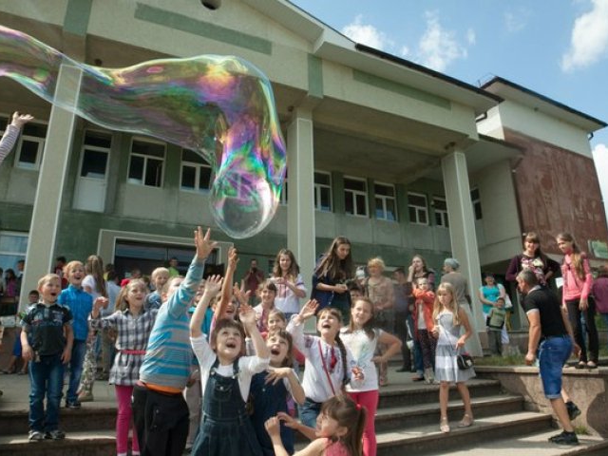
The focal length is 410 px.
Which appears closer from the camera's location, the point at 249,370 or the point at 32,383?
the point at 249,370

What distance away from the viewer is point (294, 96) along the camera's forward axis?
11.1 meters

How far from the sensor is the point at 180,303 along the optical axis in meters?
3.06

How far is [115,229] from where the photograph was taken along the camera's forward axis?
12.2 meters

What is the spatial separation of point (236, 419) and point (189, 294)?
94 cm

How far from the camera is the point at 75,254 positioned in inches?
462

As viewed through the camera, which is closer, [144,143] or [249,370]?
[249,370]

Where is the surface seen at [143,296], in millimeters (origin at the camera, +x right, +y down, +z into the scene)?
(-1527, 657, 3920)

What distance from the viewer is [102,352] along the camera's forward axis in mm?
6527

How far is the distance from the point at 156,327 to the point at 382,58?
1110cm

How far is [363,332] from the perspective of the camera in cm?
392

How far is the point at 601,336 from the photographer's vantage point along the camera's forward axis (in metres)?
12.5

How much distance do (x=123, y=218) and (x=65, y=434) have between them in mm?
9538

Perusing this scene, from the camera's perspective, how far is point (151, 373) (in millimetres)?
2963

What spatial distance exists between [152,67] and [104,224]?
933cm

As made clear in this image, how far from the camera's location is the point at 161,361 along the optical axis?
3002 millimetres

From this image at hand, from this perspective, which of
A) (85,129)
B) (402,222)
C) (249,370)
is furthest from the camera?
(402,222)

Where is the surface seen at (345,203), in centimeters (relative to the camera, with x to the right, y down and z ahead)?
(171, -100, 1700)

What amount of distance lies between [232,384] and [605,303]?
6.51 meters

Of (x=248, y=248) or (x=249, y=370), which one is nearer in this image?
(x=249, y=370)

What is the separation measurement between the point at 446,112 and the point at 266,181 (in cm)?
1121

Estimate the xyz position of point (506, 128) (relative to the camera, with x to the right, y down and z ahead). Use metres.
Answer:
(8.81, -4.31, 17.84)

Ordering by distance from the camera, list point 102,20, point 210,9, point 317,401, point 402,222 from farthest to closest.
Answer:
1. point 402,222
2. point 210,9
3. point 102,20
4. point 317,401
